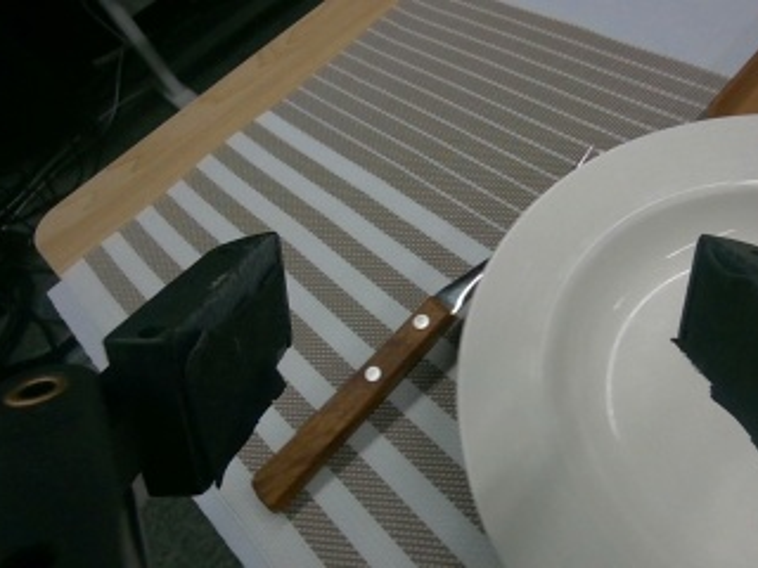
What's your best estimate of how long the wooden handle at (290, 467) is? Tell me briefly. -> 9.7 cm, roughly.
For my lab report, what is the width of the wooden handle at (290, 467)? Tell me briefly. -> About 1.4 cm across.
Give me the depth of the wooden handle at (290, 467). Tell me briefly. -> Roughly 18.8 cm.
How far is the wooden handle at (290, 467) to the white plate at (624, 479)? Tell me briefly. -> Close to 11.8 cm.
